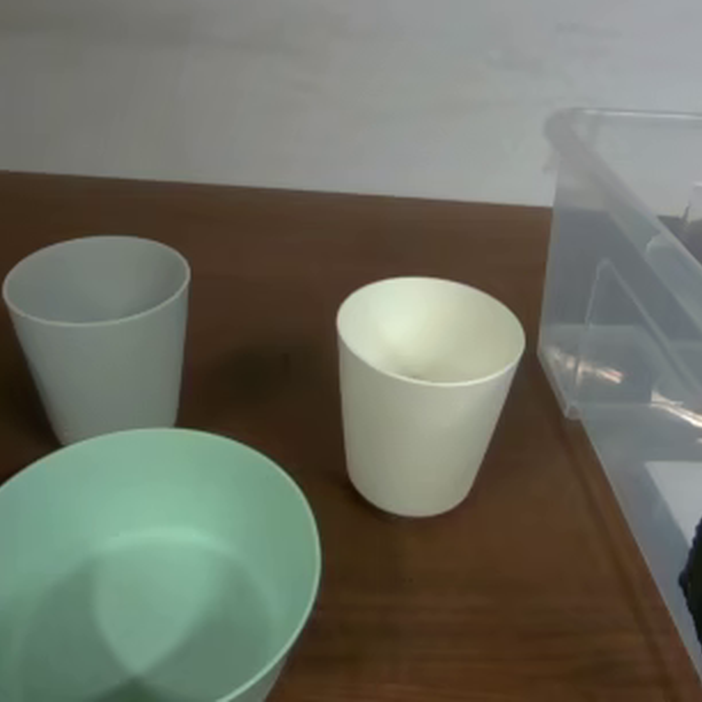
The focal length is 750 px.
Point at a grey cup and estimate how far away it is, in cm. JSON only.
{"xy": [97, 287], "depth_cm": 35.8}
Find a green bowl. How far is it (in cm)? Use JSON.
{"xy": [143, 540], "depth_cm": 30.1}
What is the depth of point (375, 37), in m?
0.566
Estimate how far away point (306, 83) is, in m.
0.586
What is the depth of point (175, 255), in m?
0.341
